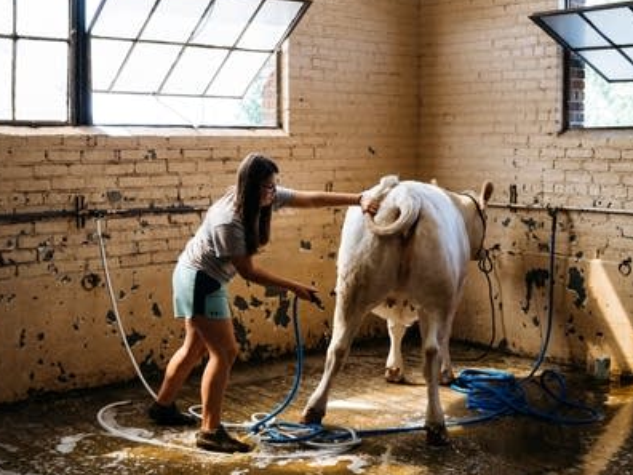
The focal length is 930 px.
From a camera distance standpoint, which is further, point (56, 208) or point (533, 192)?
point (533, 192)

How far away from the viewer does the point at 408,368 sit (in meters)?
7.43

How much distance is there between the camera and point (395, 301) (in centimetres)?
631

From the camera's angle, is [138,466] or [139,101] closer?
[138,466]

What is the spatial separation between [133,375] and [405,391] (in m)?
2.01

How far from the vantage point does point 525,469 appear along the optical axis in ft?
16.7

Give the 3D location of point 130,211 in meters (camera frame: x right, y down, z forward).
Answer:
(-1.36, -0.19, 6.84)

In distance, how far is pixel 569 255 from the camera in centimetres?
750

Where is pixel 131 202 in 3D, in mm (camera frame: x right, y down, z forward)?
(-1349, -258, 6867)

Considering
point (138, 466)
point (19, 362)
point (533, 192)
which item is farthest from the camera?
point (533, 192)

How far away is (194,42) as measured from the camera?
7.19 meters

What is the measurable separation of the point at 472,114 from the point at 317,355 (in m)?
2.55

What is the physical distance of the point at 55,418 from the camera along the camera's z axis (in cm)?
607

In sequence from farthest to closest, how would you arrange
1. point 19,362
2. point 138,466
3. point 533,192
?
point 533,192 → point 19,362 → point 138,466

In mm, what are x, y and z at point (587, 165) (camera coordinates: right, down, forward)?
(2159, -573, 7327)

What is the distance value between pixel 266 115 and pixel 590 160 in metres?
2.70

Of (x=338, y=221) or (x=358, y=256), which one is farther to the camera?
(x=338, y=221)

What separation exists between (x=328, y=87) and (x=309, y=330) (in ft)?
6.95

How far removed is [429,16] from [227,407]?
4302 millimetres

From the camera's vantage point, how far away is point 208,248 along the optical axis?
5277 mm

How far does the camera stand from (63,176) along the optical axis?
6.51 metres

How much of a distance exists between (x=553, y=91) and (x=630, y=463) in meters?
3.44

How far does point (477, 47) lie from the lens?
323 inches
